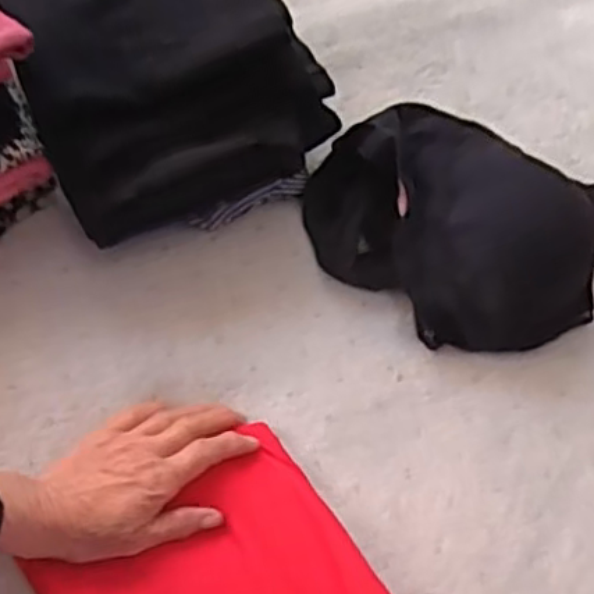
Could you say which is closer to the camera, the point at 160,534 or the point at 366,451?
the point at 160,534

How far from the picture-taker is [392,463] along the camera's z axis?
56.1cm

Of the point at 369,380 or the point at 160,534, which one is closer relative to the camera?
the point at 160,534

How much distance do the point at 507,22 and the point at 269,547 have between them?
0.509m

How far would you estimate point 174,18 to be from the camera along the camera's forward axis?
0.585 m

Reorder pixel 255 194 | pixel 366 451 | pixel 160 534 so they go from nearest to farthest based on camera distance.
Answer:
pixel 160 534 → pixel 366 451 → pixel 255 194

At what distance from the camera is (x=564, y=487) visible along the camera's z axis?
0.583 meters

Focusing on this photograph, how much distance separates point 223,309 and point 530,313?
0.216 m

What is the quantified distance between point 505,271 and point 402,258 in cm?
6.8

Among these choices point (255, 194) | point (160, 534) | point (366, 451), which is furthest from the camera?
point (255, 194)

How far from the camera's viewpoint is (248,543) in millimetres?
511

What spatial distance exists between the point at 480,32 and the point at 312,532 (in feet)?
1.531

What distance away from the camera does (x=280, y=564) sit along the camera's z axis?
50.6cm

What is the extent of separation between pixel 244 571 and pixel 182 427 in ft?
0.335

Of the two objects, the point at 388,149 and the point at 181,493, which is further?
the point at 388,149

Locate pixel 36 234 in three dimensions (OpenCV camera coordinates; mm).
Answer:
(-194, -47, 598)

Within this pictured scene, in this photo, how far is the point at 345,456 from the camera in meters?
0.562

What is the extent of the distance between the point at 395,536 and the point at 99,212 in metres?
0.297

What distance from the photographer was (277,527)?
0.518 metres

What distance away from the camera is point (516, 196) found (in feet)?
1.916

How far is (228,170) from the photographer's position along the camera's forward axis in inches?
22.59

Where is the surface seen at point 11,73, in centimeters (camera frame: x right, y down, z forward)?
(-18.6, -14.5, 53.4)

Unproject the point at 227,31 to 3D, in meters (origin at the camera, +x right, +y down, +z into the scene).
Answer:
(-0.050, -0.175, 0.581)
